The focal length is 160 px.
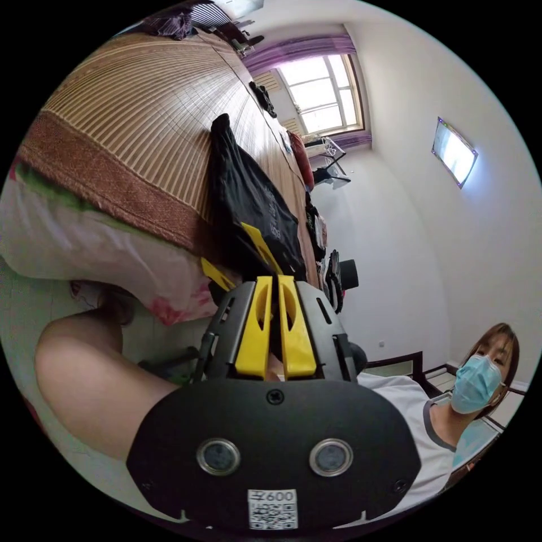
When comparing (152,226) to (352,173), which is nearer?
(152,226)

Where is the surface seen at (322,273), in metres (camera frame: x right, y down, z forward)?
(0.683, -0.055, 2.186)

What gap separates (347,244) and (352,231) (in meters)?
0.629

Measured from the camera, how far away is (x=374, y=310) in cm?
531.2

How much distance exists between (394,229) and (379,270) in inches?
72.85

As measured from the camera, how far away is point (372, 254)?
217.83 inches

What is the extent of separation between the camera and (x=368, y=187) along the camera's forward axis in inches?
226.12

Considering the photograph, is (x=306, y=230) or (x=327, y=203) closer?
(x=306, y=230)

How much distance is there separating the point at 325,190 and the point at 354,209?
1.598 meters

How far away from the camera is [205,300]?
1.767 ft

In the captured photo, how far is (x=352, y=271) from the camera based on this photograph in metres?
4.608

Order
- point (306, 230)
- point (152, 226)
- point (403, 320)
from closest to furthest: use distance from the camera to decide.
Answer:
point (152, 226), point (306, 230), point (403, 320)

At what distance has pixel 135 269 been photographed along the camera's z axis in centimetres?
31.4

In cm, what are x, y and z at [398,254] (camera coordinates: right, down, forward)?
(484.5, -87.3, 508.3)

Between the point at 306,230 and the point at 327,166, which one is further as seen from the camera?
the point at 327,166

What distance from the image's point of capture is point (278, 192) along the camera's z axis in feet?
4.034

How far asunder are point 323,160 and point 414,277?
612.6 cm

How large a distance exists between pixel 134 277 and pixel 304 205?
241.8cm

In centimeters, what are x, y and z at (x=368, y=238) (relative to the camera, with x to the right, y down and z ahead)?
(377.7, -155.4, 564.8)

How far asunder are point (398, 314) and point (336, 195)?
220.71 inches

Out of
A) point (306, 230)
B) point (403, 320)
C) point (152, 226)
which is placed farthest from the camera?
point (403, 320)

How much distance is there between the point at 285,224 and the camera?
1270 millimetres

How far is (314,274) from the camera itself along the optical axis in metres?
1.977
